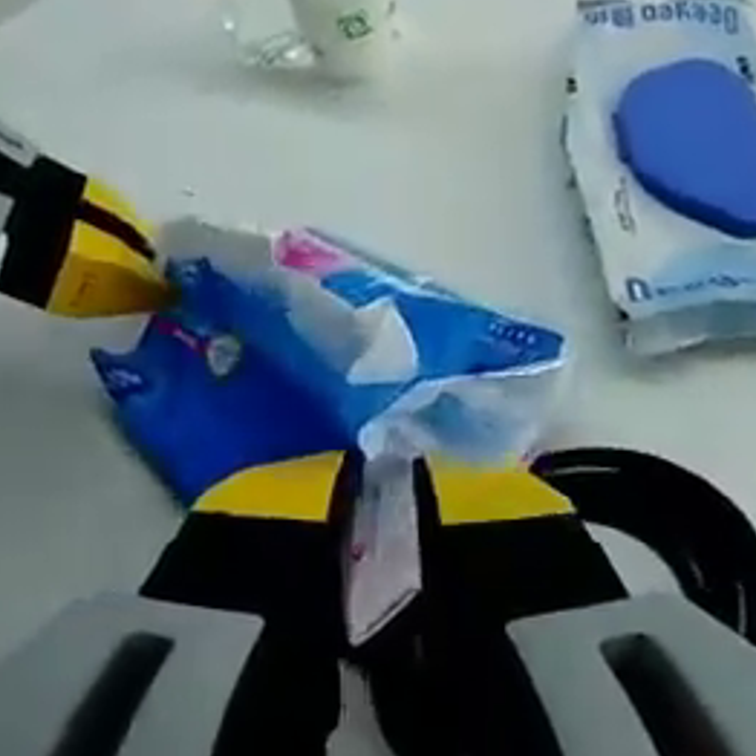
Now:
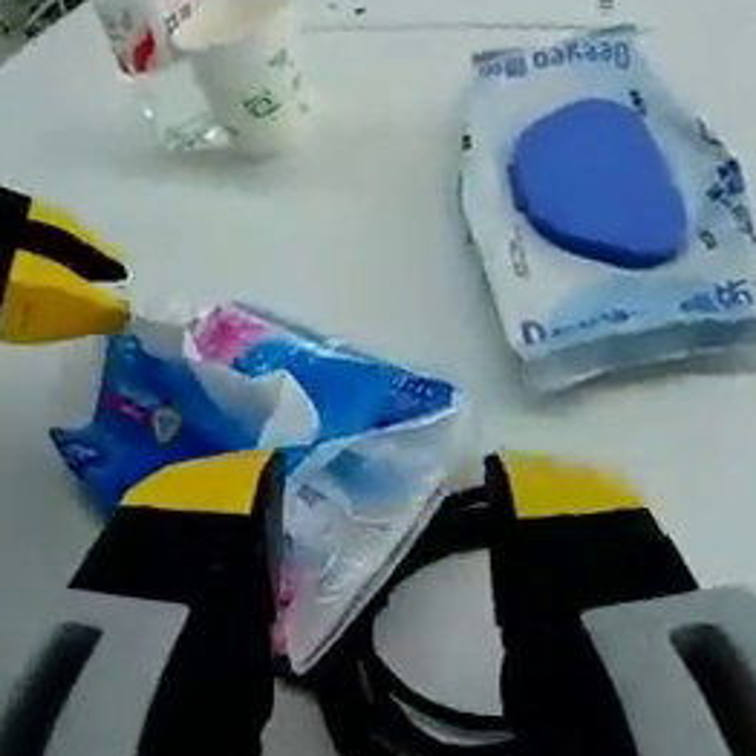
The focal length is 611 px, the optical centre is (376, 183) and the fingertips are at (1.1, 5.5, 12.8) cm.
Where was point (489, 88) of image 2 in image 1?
[594, 34]
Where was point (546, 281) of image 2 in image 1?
[651, 238]
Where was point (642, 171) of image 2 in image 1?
[749, 139]
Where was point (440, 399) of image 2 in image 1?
[545, 349]
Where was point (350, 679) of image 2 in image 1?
[403, 657]
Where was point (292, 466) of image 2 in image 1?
[384, 405]
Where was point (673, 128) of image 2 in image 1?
out of view
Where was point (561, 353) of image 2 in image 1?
[668, 314]
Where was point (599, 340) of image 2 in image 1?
[705, 304]
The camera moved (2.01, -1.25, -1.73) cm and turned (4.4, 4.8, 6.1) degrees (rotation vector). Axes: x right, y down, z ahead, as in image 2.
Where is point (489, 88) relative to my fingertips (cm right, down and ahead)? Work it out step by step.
Match in image 1: (594, 34)
Lens distortion: too large to triangulate
Depth by eye ~ 34.5 cm
Right of the camera ~ 6.5 cm
Down from the camera ~ -5.5 cm
Offset = (right, down, depth) - fingertips = (6.5, -5.5, 34.5) - (1.1, 5.5, 12.8) = (5.4, -11.0, 21.7) cm
Is that point where the fingertips would close? no
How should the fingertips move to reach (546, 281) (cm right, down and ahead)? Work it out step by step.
Match in image 1: (651, 238)
Lens distortion: too large to triangulate
Depth by eye ~ 24.2 cm
Right of the camera ~ 7.0 cm
Down from the camera ~ 4.0 cm
Offset = (right, down, depth) - fingertips = (7.0, 4.0, 24.2) - (1.1, 5.5, 12.8) = (5.9, -1.5, 11.4) cm
Is that point where the fingertips would close? no
